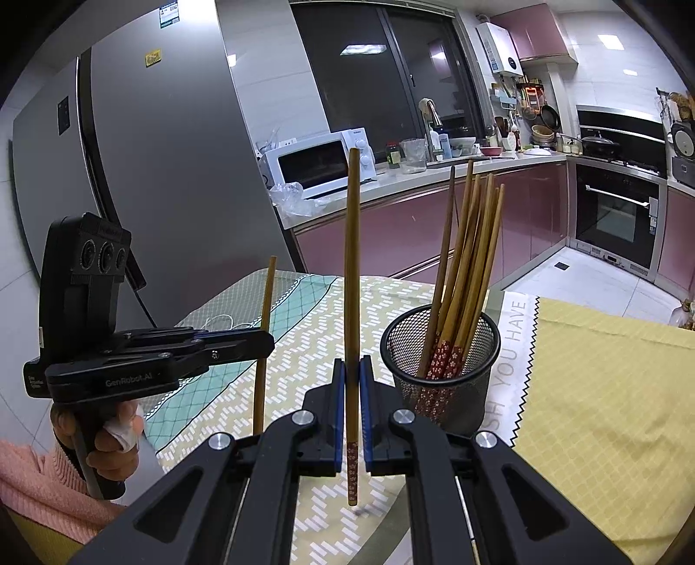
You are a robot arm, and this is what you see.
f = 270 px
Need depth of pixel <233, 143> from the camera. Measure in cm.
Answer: 60.5
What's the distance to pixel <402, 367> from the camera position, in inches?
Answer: 8.7
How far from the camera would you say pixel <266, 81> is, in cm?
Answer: 100.7
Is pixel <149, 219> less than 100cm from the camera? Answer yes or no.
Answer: Yes
